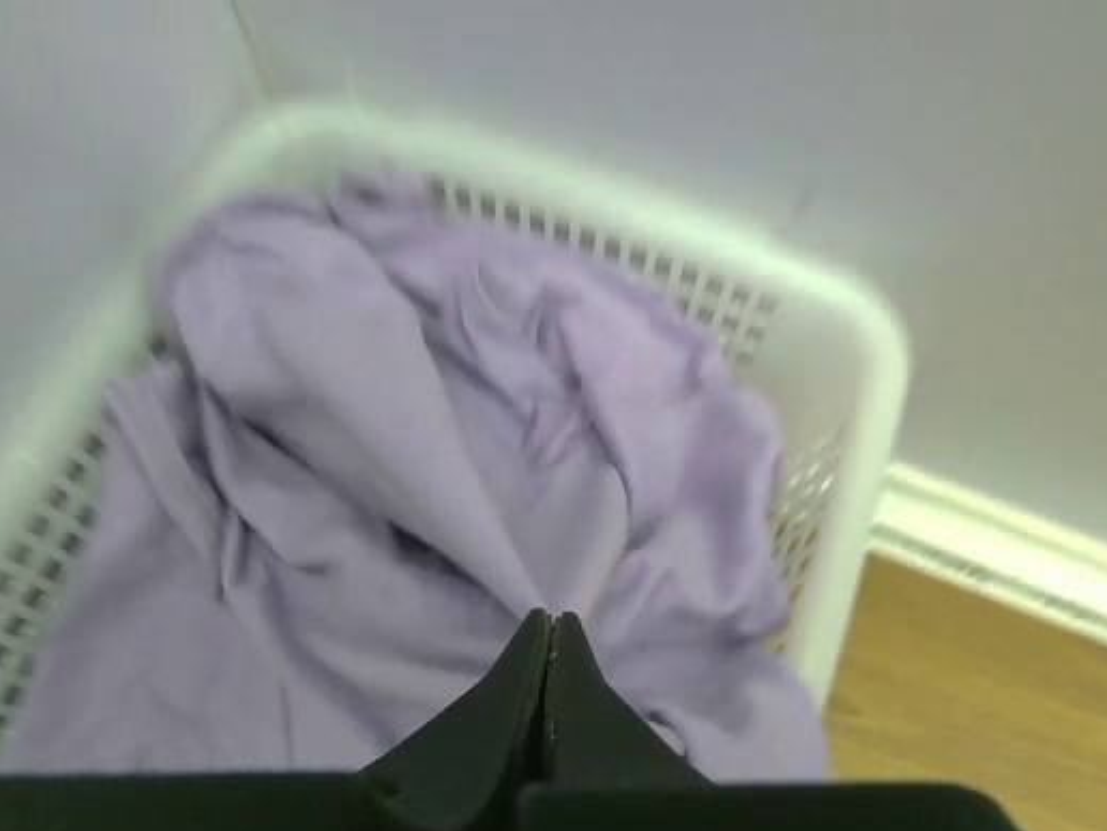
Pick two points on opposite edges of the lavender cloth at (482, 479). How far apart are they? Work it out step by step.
Actual size ≈ 23.1 cm
Edges: (105, 475), (774, 483)
Size in the image = sqrt((774 - 105)^2 + (483 - 475)^2) = 669 px
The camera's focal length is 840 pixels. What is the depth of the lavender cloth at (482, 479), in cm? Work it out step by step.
Distance = focal length * actual size / size in the image = 840 * 23.1 / 669 = 29.0 cm
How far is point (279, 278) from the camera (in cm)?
31.9
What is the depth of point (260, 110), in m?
0.319
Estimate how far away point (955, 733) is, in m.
0.355
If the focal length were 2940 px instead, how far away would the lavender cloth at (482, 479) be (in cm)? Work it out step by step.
Distance = focal length * actual size / size in the image = 2940 * 23.1 / 669 = 101.5 cm
